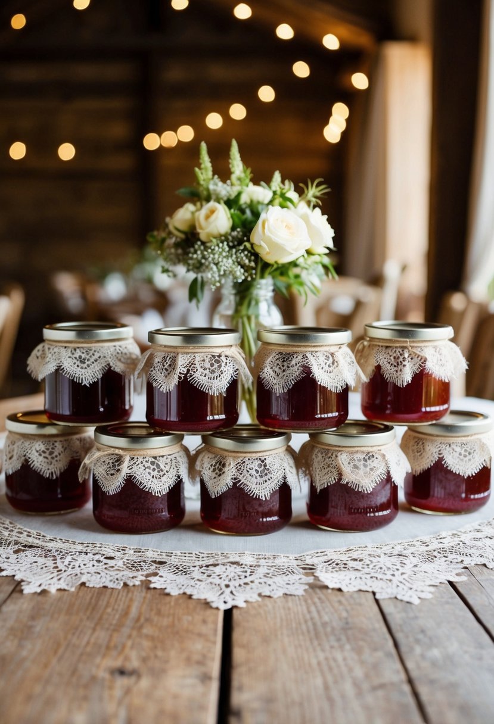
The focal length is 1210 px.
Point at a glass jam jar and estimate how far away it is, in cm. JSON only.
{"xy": [245, 480], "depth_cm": 98.6}
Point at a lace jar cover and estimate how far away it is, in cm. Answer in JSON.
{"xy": [195, 368], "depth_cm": 101.2}
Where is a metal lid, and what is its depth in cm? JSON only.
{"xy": [305, 335], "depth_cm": 101.4}
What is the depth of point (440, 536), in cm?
100.8
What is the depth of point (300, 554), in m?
0.972
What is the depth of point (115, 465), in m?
0.999
